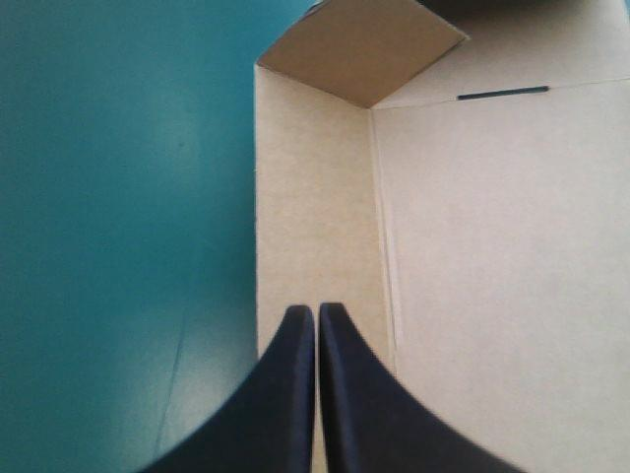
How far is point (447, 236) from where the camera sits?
316 mm

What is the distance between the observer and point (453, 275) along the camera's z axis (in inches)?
12.13

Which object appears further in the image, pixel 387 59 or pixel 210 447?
pixel 387 59

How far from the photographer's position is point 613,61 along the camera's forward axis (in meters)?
0.33

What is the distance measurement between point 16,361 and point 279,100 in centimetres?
25.6

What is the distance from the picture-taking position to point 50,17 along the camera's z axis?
0.42 metres

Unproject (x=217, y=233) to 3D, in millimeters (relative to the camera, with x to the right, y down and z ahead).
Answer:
(-66, 15, 344)

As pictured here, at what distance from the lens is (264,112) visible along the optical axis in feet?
0.92

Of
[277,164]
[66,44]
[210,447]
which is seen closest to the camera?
[210,447]

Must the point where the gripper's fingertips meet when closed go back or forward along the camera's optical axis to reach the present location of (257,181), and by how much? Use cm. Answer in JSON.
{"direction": "forward", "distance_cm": 14.4}

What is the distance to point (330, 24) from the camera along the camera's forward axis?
0.876ft

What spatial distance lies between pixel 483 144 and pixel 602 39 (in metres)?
0.11

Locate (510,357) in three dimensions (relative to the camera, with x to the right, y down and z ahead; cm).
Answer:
(11.7, 8.5, 28.9)

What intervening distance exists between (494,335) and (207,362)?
0.18 meters

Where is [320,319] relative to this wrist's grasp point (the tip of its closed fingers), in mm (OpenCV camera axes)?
(0, -8, -13)

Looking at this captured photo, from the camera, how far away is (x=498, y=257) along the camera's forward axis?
1.005ft

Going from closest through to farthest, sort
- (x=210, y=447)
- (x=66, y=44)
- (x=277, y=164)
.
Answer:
(x=210, y=447) → (x=277, y=164) → (x=66, y=44)

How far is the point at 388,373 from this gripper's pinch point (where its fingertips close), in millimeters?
37

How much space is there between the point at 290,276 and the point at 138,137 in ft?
0.63

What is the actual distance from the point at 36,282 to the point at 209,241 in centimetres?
12.9

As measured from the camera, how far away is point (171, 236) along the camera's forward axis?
34.8 cm

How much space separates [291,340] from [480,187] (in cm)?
25.6

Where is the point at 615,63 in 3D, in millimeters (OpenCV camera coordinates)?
(204, -100, 329)

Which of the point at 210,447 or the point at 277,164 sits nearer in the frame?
the point at 210,447

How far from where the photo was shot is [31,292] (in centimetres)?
35.2

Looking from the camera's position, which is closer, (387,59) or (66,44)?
(387,59)

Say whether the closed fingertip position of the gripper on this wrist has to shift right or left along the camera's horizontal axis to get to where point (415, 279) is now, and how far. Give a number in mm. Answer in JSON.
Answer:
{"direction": "right", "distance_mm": 65}
